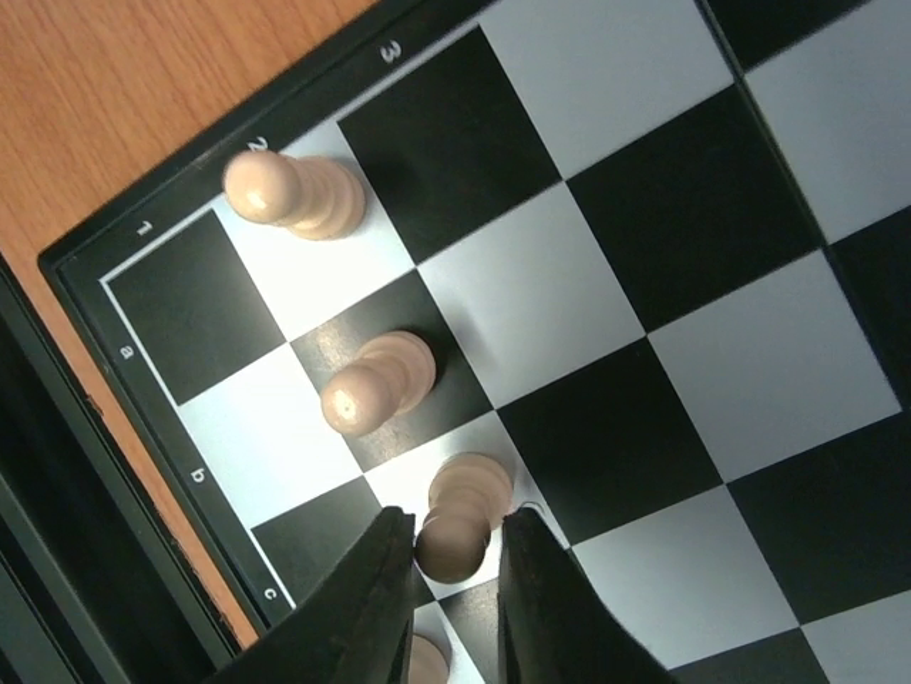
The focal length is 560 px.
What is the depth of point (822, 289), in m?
0.094
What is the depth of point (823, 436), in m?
0.098
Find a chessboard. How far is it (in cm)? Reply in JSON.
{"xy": [636, 221], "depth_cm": 9.8}
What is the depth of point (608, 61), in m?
0.095
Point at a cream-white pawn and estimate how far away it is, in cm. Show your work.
Pixel: (308, 195)
Edge pixels: (289, 229), (298, 159)
Size in the image = √((298 - 289)² + (229 - 159)²) = 71 px
True size ≈ 1.1 cm
Distance from the camera = focal length × true size / size in the image = 560 × 1.1 / 71 = 8.7 cm
